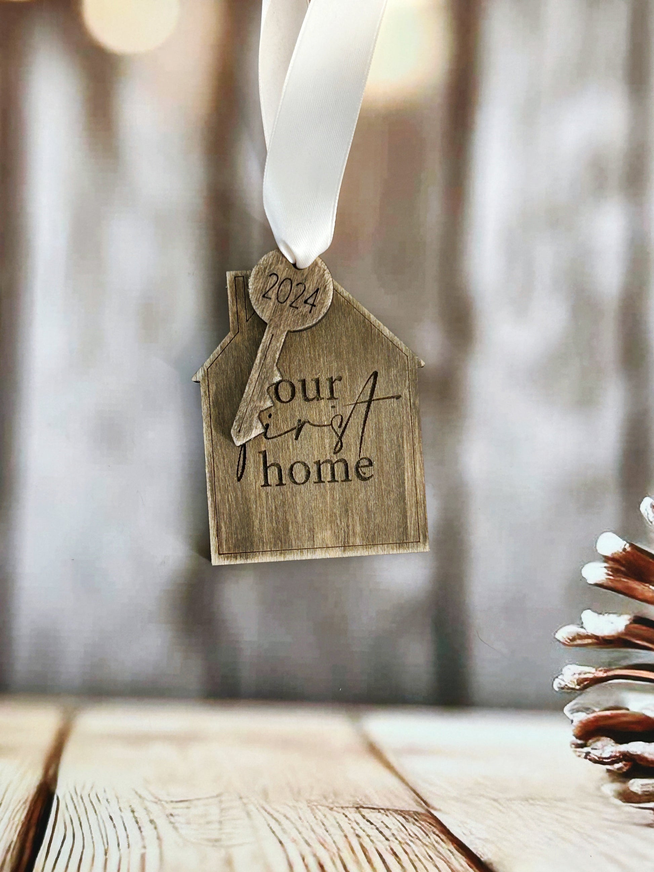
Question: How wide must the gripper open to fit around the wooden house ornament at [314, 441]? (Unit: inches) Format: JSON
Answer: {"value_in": 2.6}

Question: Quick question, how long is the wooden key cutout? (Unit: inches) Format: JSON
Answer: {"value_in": 2.5}

